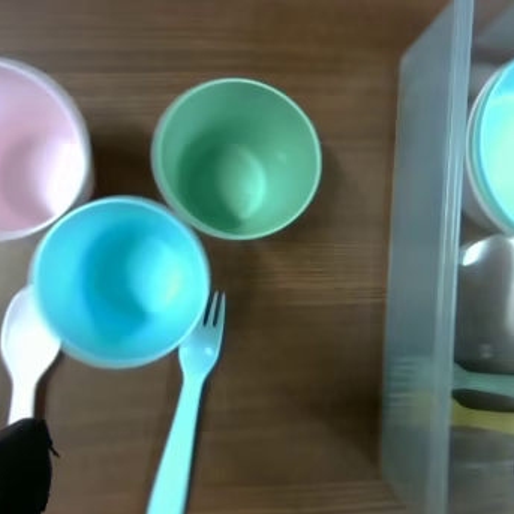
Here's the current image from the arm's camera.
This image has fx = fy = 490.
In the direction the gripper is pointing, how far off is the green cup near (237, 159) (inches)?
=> Around 9.5 in to go.
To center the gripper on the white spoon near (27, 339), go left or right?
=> From what I can see, left.
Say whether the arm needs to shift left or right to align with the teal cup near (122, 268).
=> Left, no doubt.
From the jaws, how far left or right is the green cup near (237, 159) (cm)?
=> Should be 3.2 cm to the left.
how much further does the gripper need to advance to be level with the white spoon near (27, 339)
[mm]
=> I'd say 165 mm.
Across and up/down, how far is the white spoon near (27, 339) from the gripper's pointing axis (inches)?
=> Move the gripper 6.0 in to the left and 3.5 in down.
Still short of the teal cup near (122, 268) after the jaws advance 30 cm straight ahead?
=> no
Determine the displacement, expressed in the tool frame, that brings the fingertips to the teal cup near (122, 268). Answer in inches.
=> In the gripper's frame, the offset from the fingertips to the teal cup near (122, 268) is 4.0 in to the left, 2.3 in down and 7.8 in forward.
